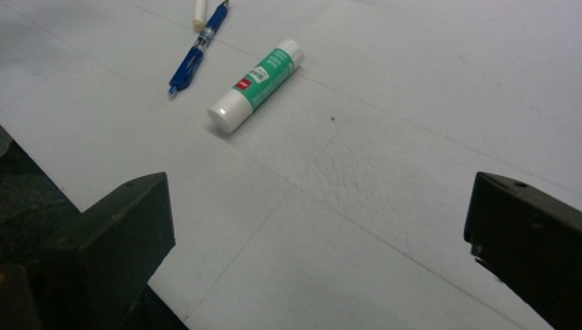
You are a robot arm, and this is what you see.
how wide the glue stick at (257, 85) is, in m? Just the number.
0.023

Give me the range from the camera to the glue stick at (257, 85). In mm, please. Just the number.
238

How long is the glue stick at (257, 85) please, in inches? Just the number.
3.8

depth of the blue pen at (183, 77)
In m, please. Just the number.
0.277

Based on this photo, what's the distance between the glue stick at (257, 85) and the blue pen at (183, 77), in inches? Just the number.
3.4

